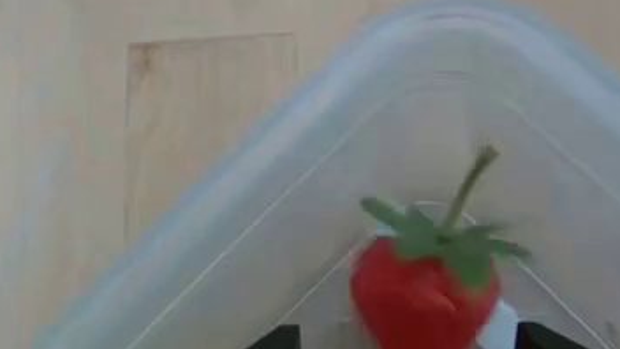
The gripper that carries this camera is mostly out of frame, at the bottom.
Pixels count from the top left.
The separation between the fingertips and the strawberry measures 1.8cm.
